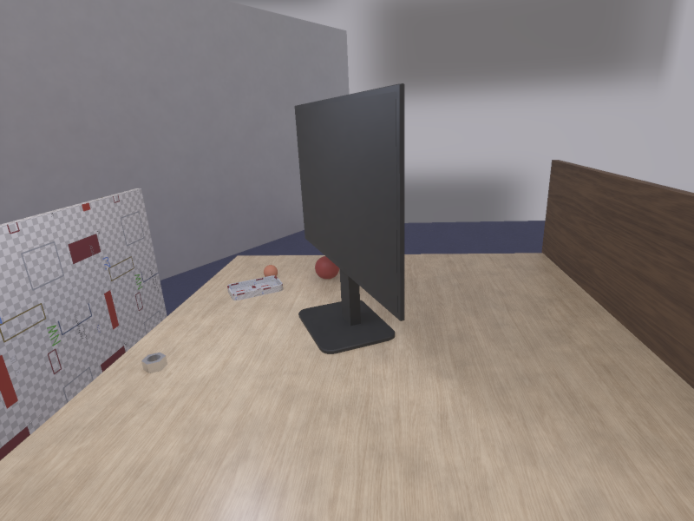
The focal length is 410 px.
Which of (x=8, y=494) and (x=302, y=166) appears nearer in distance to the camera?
(x=8, y=494)

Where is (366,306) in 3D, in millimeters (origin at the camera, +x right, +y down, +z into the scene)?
(48, 113, 1021)

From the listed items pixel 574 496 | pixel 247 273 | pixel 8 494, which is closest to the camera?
pixel 574 496

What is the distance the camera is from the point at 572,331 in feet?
2.882

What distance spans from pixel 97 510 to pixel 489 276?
1031 millimetres

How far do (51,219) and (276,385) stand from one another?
2.656 ft

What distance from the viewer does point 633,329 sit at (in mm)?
853

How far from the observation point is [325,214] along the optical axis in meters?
0.937

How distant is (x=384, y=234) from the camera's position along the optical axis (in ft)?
2.161

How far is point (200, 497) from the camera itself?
525mm

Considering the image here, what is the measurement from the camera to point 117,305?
4.405 ft

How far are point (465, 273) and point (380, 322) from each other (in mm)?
421

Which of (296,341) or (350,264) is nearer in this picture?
(350,264)

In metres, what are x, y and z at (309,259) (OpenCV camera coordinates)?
(-0.130, -0.004, 1.428)

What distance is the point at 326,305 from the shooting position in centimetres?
103.7

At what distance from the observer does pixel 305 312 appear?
3.293 feet

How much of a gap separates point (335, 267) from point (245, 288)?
0.873 feet
